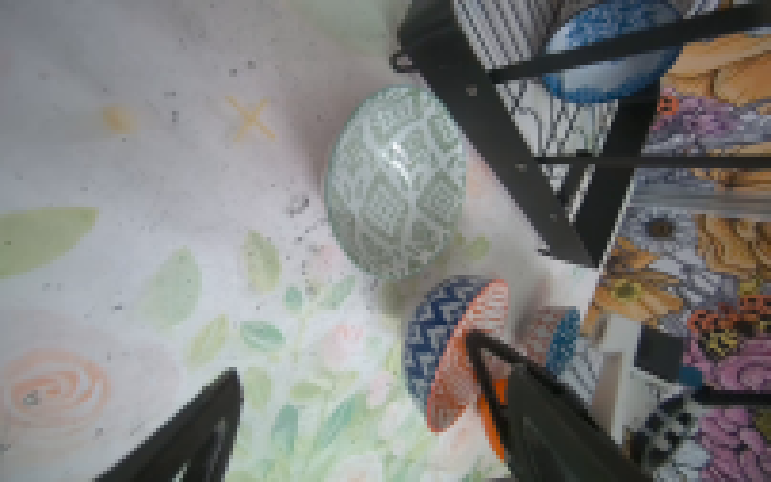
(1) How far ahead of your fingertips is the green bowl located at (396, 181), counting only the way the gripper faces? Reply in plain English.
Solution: Along the gripper's pointing direction, the green bowl located at (396, 181) lies ahead of the fingertips by 0.162m.
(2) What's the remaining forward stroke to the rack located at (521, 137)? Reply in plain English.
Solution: Depth-wise, along the approach, the rack located at (521, 137) lies in front of the fingers by 0.166m.
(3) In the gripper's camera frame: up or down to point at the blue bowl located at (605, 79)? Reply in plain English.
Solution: In the wrist camera image, pointing straight at the blue bowl located at (605, 79) requires the gripper to move up.
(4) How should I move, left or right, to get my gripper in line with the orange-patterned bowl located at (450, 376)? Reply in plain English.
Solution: Relative to the end effector, the orange-patterned bowl located at (450, 376) falls on the right.
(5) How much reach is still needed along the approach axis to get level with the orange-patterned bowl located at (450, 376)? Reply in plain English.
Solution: The gripper's remaining advance to be level with the orange-patterned bowl located at (450, 376) is 0.102m.
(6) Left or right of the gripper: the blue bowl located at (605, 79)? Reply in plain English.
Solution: For alignment with the blue bowl located at (605, 79), the direction of travel is right.
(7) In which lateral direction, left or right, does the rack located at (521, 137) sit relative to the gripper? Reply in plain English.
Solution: Compared with the jaws, the rack located at (521, 137) is off to the right.
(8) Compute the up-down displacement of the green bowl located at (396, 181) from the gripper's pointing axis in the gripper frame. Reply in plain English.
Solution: In gripper coordinates, the vertical delta from the gripper's pointing axis to the green bowl located at (396, 181) is 0.021m up.
